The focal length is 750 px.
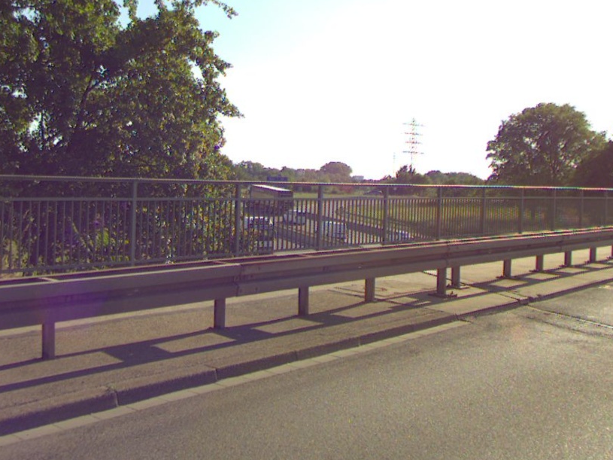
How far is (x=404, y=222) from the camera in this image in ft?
55.0

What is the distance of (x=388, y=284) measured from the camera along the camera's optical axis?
10.2 metres

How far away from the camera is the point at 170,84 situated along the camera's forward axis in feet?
53.2

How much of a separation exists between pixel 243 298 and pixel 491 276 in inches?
186

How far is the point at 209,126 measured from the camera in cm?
1650

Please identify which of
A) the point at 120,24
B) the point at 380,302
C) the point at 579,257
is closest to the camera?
the point at 380,302

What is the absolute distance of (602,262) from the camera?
577 inches

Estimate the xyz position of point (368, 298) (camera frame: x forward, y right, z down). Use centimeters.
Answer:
(909, 67, 75)

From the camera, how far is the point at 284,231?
13.3 metres

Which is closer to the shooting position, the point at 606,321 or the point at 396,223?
the point at 606,321

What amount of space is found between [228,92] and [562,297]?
6.91 m

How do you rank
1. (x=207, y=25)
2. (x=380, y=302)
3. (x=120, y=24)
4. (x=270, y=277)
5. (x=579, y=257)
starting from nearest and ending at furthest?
(x=270, y=277)
(x=380, y=302)
(x=207, y=25)
(x=579, y=257)
(x=120, y=24)

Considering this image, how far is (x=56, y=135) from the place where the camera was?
50.6 ft

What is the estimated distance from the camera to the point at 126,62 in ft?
47.6

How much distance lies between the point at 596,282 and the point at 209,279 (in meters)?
7.87

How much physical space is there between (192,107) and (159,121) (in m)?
2.13

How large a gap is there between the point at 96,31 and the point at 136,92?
1.85 metres

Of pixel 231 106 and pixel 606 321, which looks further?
pixel 231 106

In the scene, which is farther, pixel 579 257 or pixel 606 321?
pixel 579 257

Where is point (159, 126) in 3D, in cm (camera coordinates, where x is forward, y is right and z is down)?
(1416, -285, -193)

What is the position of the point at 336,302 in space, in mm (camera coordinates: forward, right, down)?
(8823, 296, 786)

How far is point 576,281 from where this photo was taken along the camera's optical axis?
1214 cm

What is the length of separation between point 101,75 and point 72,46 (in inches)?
36.4
